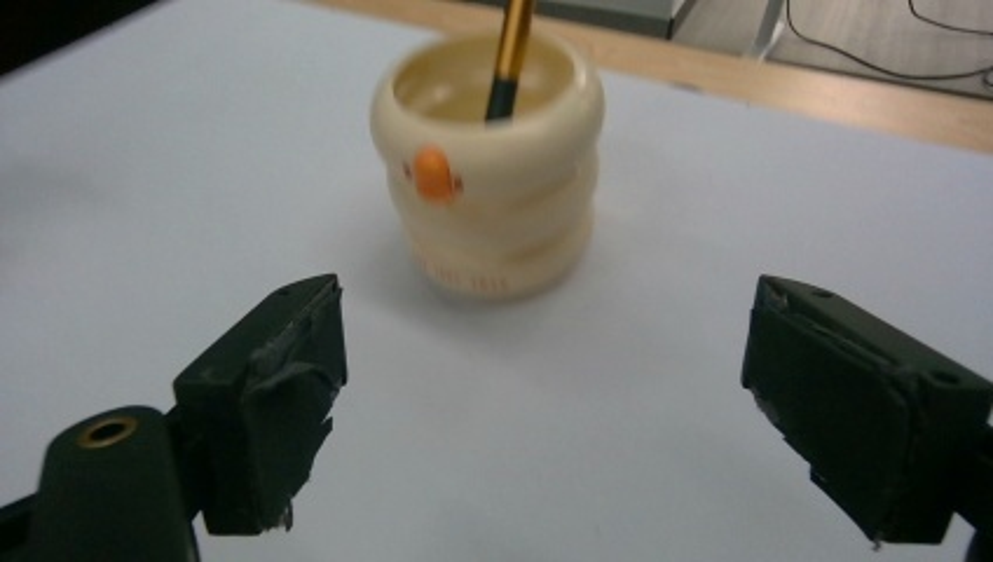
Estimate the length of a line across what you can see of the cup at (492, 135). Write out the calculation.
True size ~ 12.6 cm
Opposite edges: (445, 41), (562, 275)
Size in pixels = sqrt((562 - 445)**2 + (275 - 41)**2) = 262 px
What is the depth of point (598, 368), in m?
0.236
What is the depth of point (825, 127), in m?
0.328
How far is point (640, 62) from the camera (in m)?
0.433
